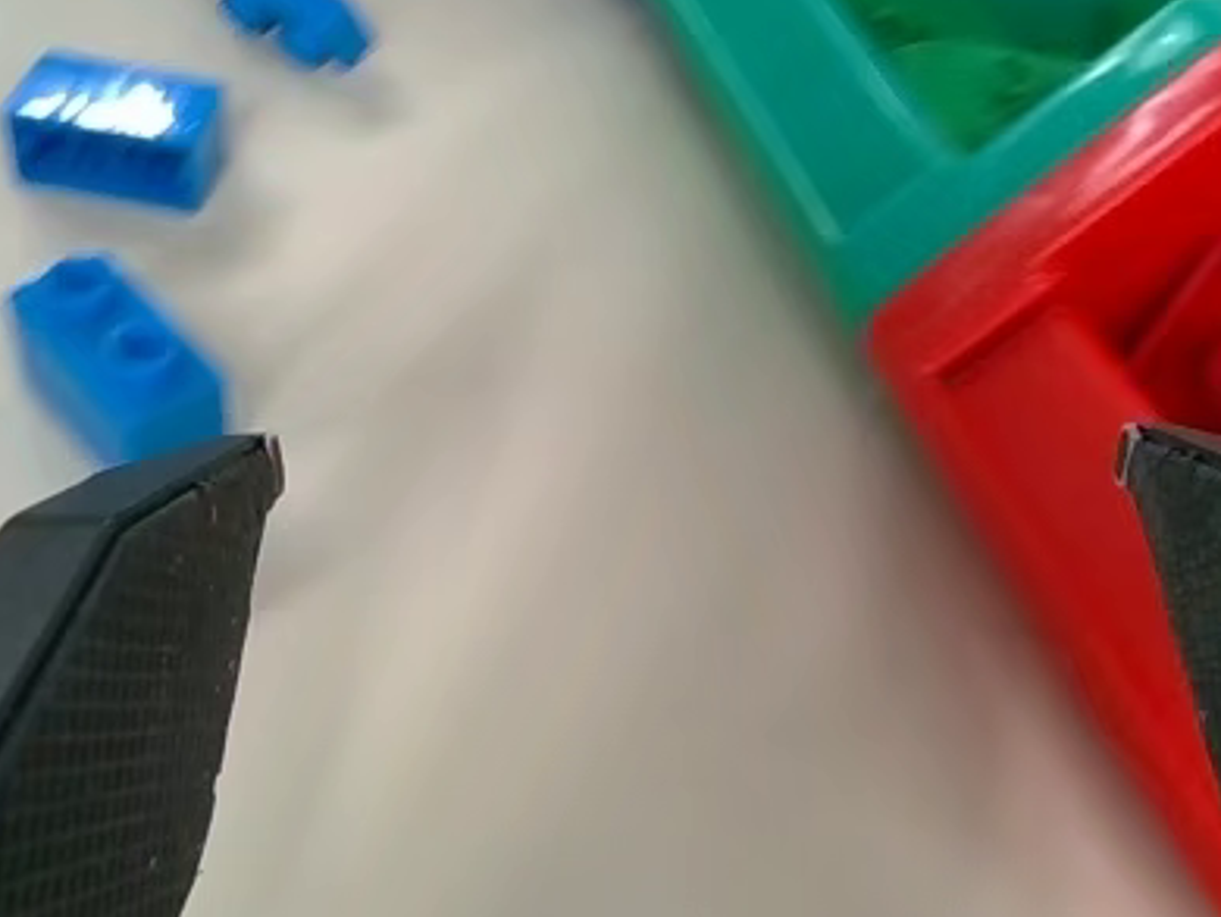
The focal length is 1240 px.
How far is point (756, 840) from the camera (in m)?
0.16
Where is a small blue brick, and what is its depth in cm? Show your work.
Location: (108, 355)
Edge pixels: (60, 418), (167, 317)
Size in the image = sqrt((167 - 60)**2 + (418 - 317)**2) = 147 px
Physical size ~ 2.1 cm
Distance = focal length * physical size / size in the image = 1240 * 2.1 / 147 = 17.7 cm
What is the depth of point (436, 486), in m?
0.19
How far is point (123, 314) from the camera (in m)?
0.18
